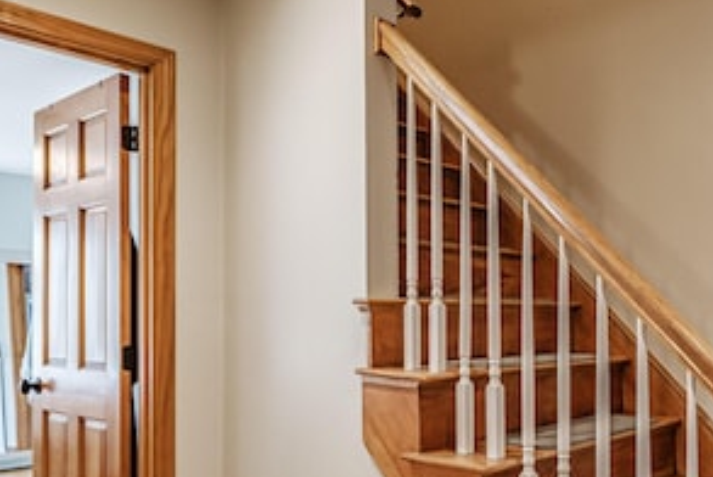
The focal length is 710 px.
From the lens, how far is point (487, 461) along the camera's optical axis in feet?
5.62

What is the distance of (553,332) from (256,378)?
3.63ft

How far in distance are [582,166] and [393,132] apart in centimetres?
106

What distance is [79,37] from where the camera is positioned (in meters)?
2.60

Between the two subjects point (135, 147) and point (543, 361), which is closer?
point (543, 361)

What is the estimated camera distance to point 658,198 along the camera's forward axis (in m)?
2.57

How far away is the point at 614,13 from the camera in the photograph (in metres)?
2.80

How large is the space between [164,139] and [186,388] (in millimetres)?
866

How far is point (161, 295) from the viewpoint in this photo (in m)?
2.65

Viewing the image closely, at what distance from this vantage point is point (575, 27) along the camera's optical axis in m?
2.95

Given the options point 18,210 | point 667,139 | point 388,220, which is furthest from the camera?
point 18,210

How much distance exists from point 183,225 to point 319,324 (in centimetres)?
73

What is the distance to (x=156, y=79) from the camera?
8.98 ft

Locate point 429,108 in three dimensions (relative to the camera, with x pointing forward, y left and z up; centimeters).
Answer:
(232, -25, 41)

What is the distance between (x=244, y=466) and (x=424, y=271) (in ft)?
3.06

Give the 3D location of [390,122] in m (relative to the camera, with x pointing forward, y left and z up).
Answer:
(2.21, -0.12, 0.34)

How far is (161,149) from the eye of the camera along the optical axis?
8.88 feet

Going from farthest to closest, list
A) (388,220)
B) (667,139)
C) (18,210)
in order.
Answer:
(18,210)
(667,139)
(388,220)

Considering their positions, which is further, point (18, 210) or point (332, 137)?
point (18, 210)

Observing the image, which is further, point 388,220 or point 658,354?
point 658,354

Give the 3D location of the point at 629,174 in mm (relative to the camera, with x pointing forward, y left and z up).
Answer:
(2690, -1080, 262)

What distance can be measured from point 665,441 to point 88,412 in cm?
214

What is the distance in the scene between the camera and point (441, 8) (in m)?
3.63
